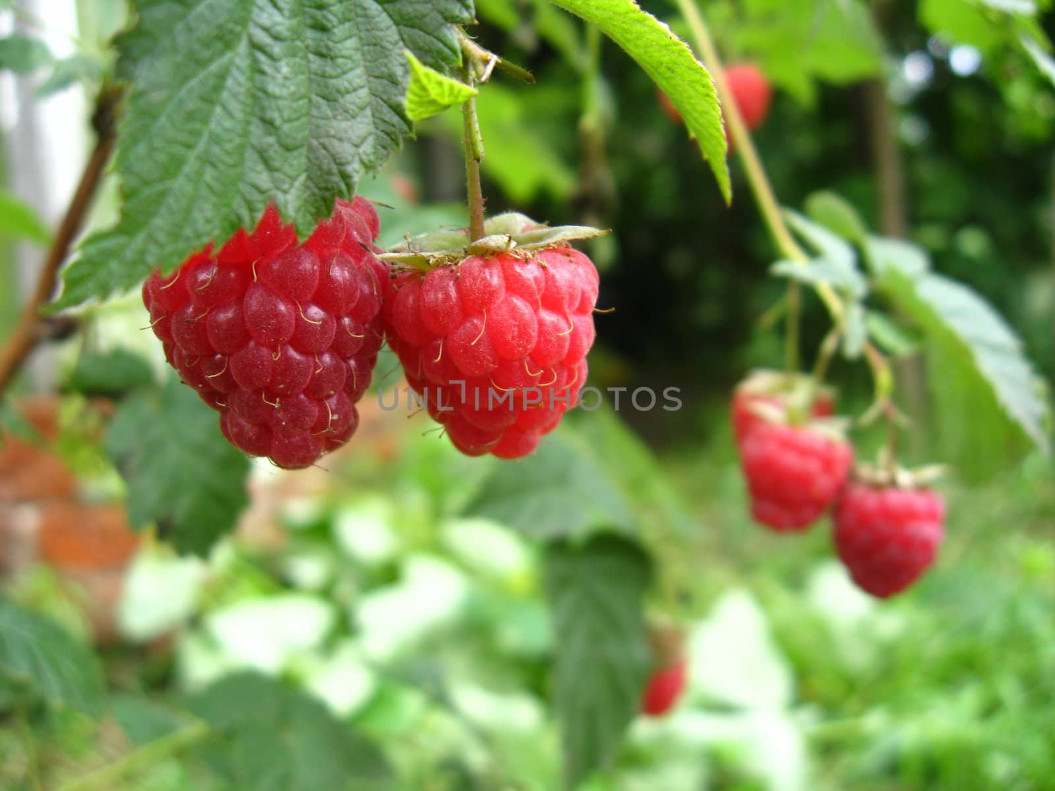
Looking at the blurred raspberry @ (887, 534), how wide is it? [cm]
Looks like 1.9 cm.
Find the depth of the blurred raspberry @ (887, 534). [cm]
Depth: 19.6 cm.
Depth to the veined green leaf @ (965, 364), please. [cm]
The depth is 20.2 cm.
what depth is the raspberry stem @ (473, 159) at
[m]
0.126 m or so.
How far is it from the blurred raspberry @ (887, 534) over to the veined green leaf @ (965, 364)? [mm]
They're about 32 mm apart.
